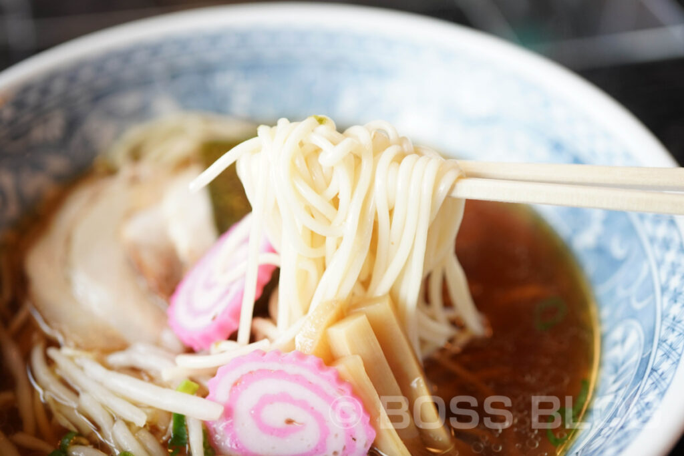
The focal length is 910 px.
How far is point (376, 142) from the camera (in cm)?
24.6
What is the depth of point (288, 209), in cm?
23.9
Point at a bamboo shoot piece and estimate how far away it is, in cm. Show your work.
Pixel: (405, 369)
Opposite edges: (372, 300), (445, 448)
Size in the image = √((445 − 372)² + (448 − 300)²) = 165 px
Physical size ≈ 4.5 cm
Distance = focal length × physical size ÷ size in the image = 910 × 4.5 ÷ 165 = 24.8 cm
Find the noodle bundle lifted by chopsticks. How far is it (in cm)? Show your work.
Pixel: (353, 225)
Opposite edges: (232, 149), (482, 325)
Size in the image = √((482 − 232)² + (325 − 149)²) = 306 px
Physical size ≈ 8.2 cm
Distance = focal length × physical size ÷ size in the image = 910 × 8.2 ÷ 306 = 24.4 cm
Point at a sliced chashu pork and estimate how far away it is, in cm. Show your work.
Pixel: (115, 259)
Opposite edges: (57, 332), (193, 170)
Size in the image = √((193 − 57)² + (332 − 170)²) = 212 px
Physical size ≈ 6.9 cm
Distance = focal length × physical size ÷ size in the image = 910 × 6.9 ÷ 212 = 29.6 cm
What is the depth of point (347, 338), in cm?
23.4
